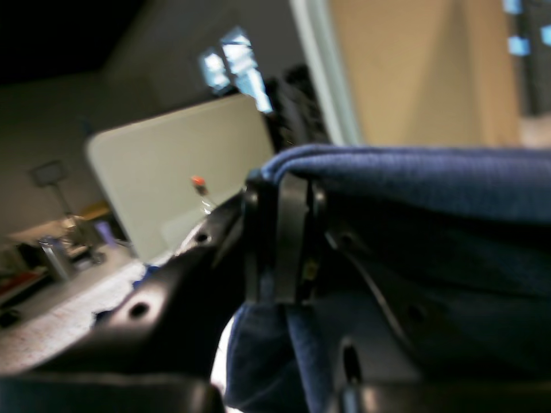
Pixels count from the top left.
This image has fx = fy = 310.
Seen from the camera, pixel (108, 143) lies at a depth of 622 millimeters.
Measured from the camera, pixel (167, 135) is 693 millimeters away.
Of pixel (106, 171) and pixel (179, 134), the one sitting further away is pixel (179, 134).
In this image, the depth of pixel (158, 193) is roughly 677 millimeters.
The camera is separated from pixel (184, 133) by 718 millimeters.
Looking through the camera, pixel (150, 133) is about 672 millimeters away.
